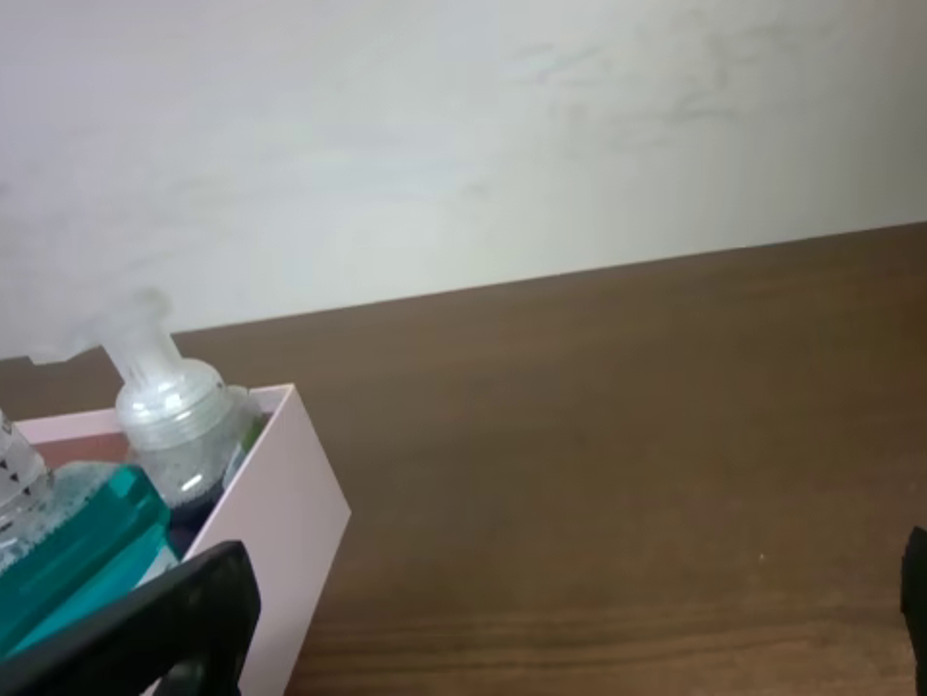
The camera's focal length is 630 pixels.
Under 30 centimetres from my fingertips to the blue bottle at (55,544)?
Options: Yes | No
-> Yes
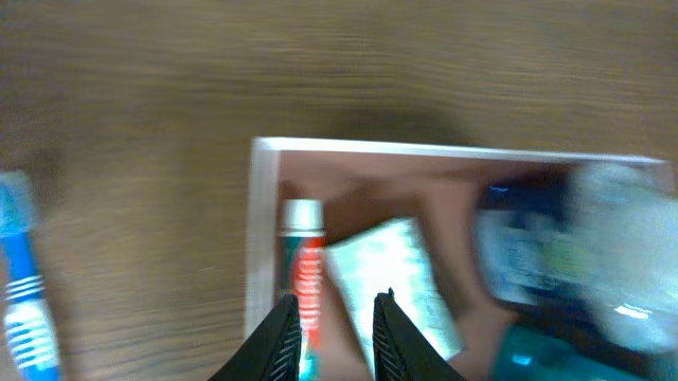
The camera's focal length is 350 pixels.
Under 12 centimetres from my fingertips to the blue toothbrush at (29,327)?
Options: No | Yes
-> No
